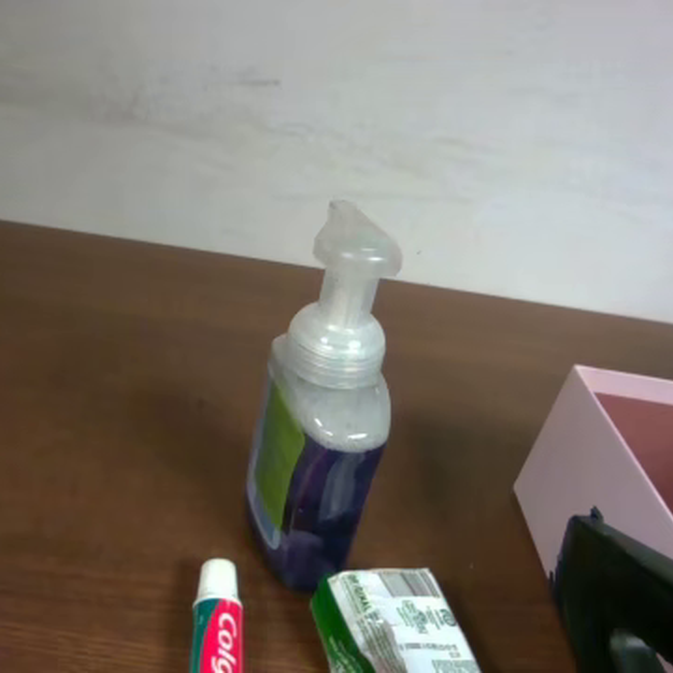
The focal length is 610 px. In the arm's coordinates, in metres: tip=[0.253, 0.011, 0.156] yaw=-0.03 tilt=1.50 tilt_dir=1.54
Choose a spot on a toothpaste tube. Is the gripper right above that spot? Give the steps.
Toothpaste tube: at (215, 606)
Spot straight below the gripper: below the picture
Offset right in the picture ≈ 0.000 m
Offset up in the picture ≈ 0.096 m
Picture right, in the arm's axes = (cos(yaw), sin(yaw)) = (cos(-0.03), sin(-0.03)) = (1.000, -0.030)
Picture up, in the arm's axes = (-sin(yaw), cos(yaw)) = (0.030, 1.000)
Move = offset right × picture right + offset up × picture up = 0.000 × (1.000, -0.030) + 0.096 × (0.030, 1.000) = (0.003, 0.096) m
Goal = tip + move = (0.253, 0.011) + (0.003, 0.096) = (0.256, 0.107) m
Distance to move = √(0.003² + 0.096²) = 0.096 m
Lined up (within 0.02 m)? 0.096 ≥ 0.02, so no
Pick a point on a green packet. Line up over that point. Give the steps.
Green packet: at (389, 629)
Spot straight below the gripper: below the picture
Offset right in the picture ≈ 0.069 m
Offset up in the picture ≈ 0.084 m
Picture right, in the arm's axes = (cos(yaw), sin(yaw)) = (cos(-0.03), sin(-0.03)) = (1.000, -0.030)
Picture up, in the arm's axes = (-sin(yaw), cos(yaw)) = (0.030, 1.000)
Move = offset right × picture right + offset up × picture up = 0.069 × (1.000, -0.030) + 0.084 × (0.030, 1.000) = (0.072, 0.082) m
Goal = tip + move = (0.253, 0.011) + (0.072, 0.082) = (0.325, 0.093) m
Distance to move = √(0.072² + 0.082²) = 0.109 m
Lined up to begin with (within 0.02 m)? 0.109 ≥ 0.02, so no
